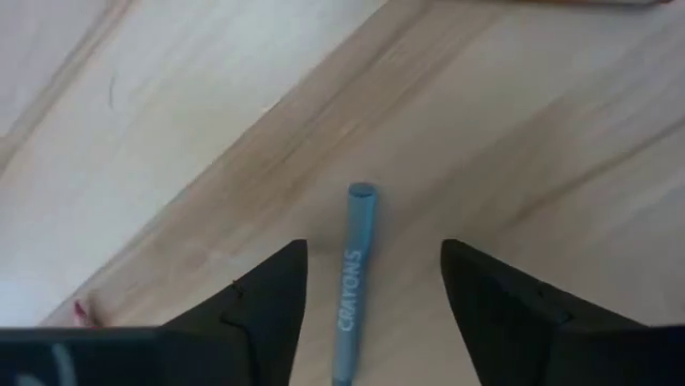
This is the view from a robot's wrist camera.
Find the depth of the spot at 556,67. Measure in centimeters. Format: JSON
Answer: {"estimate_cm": 8.8}
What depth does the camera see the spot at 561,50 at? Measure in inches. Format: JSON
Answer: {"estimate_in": 3.4}
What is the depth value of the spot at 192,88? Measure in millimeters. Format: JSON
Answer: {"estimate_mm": 97}
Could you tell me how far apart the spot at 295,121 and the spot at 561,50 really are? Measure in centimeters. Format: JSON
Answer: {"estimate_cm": 7.1}
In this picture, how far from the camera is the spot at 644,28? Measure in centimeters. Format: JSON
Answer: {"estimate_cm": 8.4}
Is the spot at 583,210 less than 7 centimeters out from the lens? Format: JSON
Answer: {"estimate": false}
